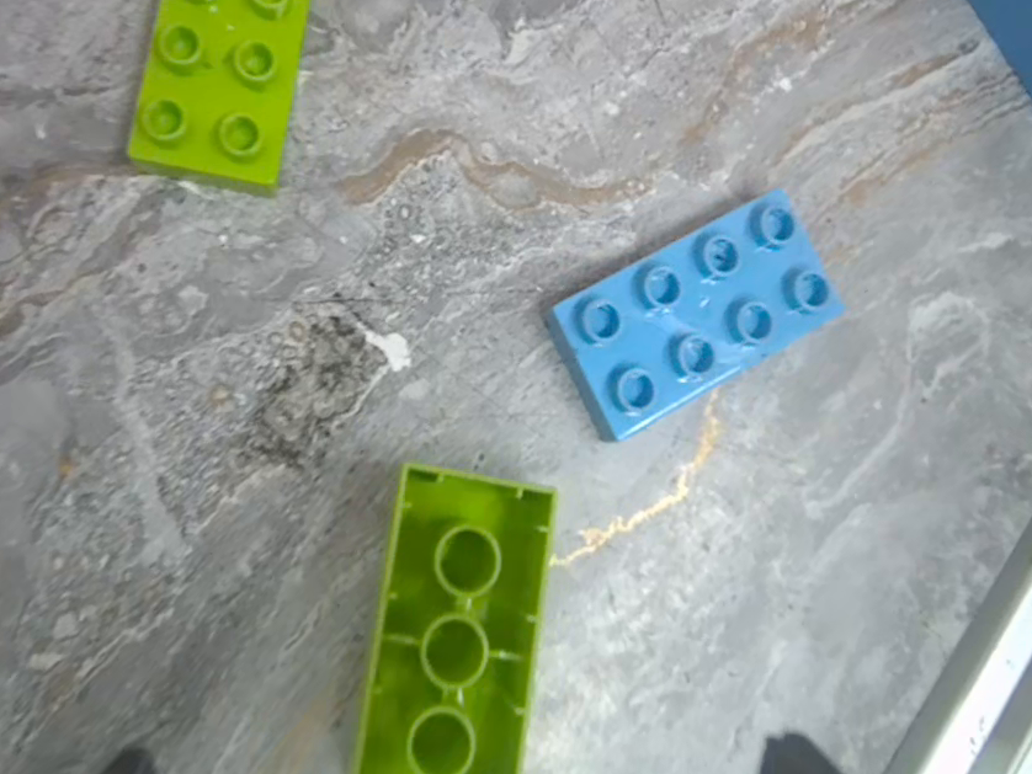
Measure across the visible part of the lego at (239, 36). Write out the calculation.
Physical size ≈ 3.1 cm
Opposite edges: (156, 20), (302, 49)
Apparent size = √((302 - 156)² + (49 - 20)²) = 149 px
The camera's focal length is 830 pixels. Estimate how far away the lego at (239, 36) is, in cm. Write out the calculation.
Distance from the camera = focal length × physical size / apparent size = 830 × 3.1 / 149 = 17.3 cm
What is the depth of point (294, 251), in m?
0.189
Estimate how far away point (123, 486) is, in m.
0.175
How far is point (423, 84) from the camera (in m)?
0.199
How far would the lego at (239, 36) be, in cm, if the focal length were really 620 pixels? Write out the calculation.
Distance from the camera = focal length × physical size / apparent size = 620 × 3.1 / 149 = 12.9 cm
